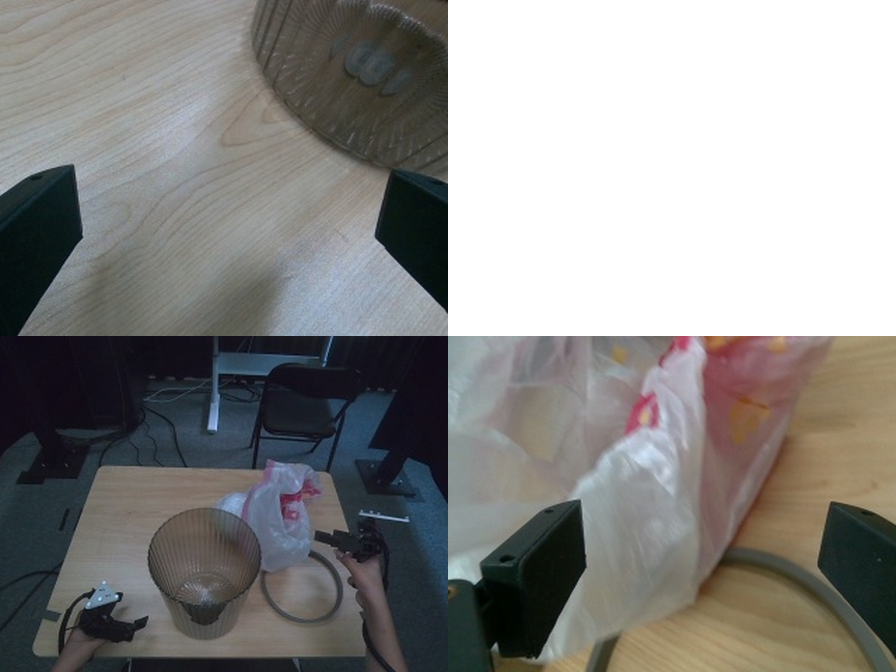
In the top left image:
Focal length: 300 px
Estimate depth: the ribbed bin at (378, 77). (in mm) Depth: 125 millimeters.
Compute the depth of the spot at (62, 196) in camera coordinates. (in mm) Somewhere near 77 millimeters.
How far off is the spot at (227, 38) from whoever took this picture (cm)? 18.9 centimeters from the camera.
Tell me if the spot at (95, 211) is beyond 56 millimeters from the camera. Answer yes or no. Yes.
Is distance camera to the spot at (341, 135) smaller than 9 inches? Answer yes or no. Yes.
